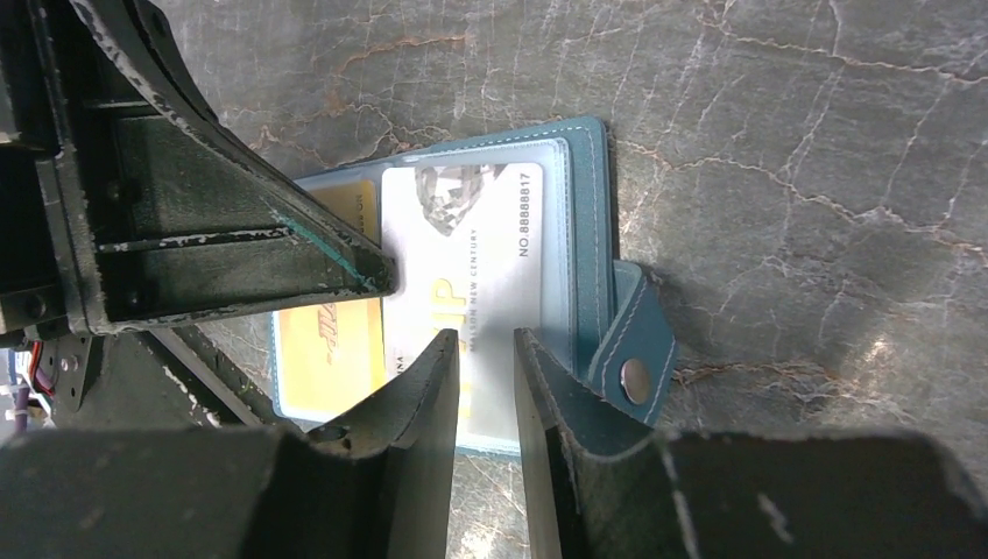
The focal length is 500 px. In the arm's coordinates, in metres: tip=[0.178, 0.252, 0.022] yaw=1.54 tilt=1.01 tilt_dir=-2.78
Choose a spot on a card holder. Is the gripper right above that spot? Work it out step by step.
Card holder: pixel (601, 285)
Going straight down, the gripper lands at: (498, 337)
Offset right in the picture: about 0.033 m
Offset up in the picture: about 0.015 m
Picture right, in the arm's axes = (cos(yaw), sin(yaw)) = (cos(1.54), sin(1.54)) = (0.031, 1.000)
Picture up, in the arm's axes = (-sin(yaw), cos(yaw)) = (-1.000, 0.031)
Move = offset right * picture right + offset up * picture up = 0.033 * (0.031, 1.000) + 0.015 * (-1.000, 0.031) = (-0.014, 0.033) m
New position = tip + move = (0.178, 0.252) + (-0.014, 0.033) = (0.164, 0.285) m
Length of the move = sqrt((-0.014)^2 + 0.033^2) = 0.036 m
Lined up (within 0.02 m)? 0.036 >= 0.02, so no
